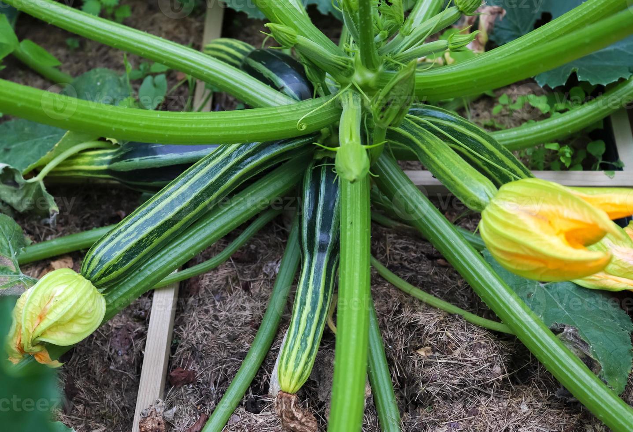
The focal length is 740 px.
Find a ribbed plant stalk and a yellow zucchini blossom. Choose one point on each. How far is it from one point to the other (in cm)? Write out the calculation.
Ribbed plant stalk: at (352, 307), depth ≈ 51.8 cm
Yellow zucchini blossom: at (54, 315), depth ≈ 54.9 cm
Gap across the image ≈ 22.0 cm
Depth gap = 54.9 − 51.8 = 3.1 cm
Straight-line distance = √(gap across the image² + depth gap²) = √(22.0² + 3.1²) = 22.2 cm
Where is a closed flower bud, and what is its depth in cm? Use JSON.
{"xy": [547, 230], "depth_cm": 48.1}
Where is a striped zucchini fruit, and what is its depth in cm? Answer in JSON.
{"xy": [311, 275], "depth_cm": 61.2}
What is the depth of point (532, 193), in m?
0.493
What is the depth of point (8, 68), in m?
0.904
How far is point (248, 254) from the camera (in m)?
0.761
